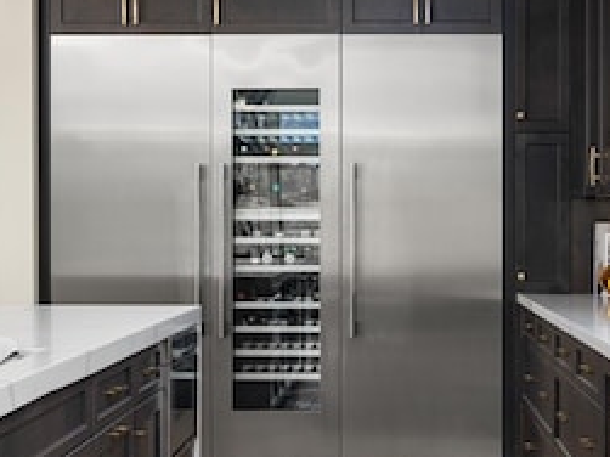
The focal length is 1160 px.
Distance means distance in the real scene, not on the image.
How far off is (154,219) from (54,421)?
2987 millimetres

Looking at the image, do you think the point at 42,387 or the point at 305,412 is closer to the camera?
the point at 42,387

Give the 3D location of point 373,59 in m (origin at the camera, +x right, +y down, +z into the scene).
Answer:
(0.31, -0.78, 5.31)

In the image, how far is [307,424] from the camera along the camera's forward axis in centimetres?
534

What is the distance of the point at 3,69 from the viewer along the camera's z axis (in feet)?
17.7

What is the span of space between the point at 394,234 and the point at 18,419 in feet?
10.7

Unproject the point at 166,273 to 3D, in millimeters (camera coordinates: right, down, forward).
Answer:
(-637, 208, 5391)

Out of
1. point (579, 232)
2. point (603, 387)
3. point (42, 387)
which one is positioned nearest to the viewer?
point (42, 387)

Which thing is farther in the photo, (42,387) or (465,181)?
(465,181)

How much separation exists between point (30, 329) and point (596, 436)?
1.61 metres

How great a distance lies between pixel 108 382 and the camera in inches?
114

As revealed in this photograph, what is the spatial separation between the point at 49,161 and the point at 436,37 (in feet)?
6.16

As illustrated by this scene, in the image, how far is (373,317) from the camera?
17.5 feet

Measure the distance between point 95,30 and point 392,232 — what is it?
166cm

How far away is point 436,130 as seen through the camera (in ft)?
17.4

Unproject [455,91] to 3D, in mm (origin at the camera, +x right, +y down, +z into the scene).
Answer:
(695, -632, 5295)

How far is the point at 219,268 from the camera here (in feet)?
17.6

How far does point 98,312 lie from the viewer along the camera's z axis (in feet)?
12.7

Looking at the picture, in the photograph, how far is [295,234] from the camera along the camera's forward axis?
538cm

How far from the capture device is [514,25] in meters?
5.29

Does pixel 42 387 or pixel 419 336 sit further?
pixel 419 336

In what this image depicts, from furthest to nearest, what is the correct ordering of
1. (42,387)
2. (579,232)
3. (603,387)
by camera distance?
(579,232), (603,387), (42,387)

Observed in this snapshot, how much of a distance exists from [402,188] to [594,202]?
0.90 m
